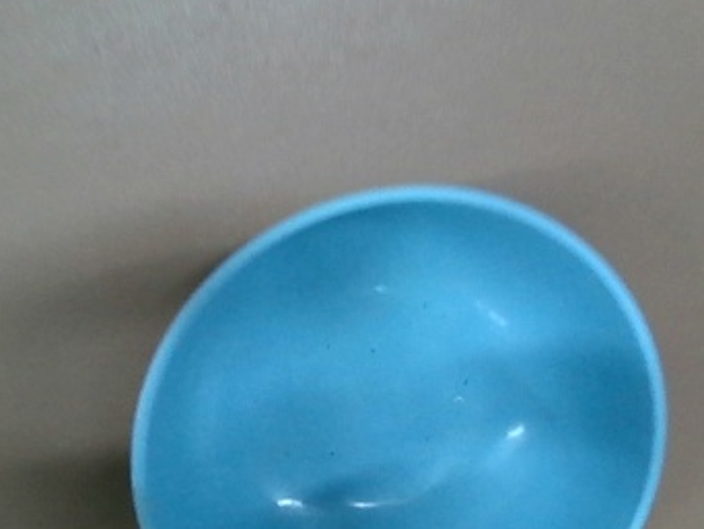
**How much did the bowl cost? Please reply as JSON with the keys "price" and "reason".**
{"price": null, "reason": "The photo does not show what it cost."}

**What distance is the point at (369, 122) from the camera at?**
232 mm.

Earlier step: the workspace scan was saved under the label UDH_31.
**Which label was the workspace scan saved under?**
UDH_31

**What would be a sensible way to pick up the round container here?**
Grip it gently by the rim

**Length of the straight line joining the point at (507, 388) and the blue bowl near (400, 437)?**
37 mm.

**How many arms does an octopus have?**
Eight arms

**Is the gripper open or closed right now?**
I can't tell, because no gripper fingers are visible in the photo.

